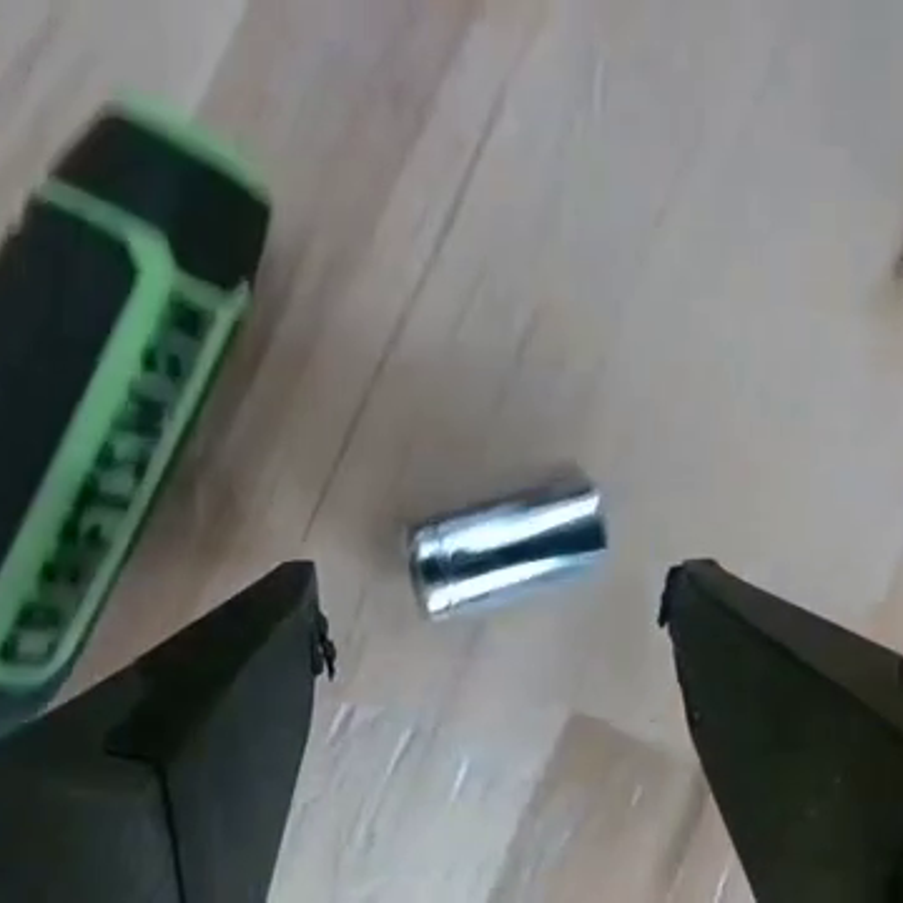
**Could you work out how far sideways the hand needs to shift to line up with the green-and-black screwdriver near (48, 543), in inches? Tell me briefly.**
2.1 in left to line up with the green-and-black screwdriver.

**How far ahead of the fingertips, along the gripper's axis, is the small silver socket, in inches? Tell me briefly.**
Close to 0.5 in.

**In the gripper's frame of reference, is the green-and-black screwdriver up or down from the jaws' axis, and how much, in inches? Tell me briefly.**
I'd say 0.6 in up.

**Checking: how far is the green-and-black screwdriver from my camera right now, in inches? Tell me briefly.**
Roughly 3.6 in from the viewpoint.

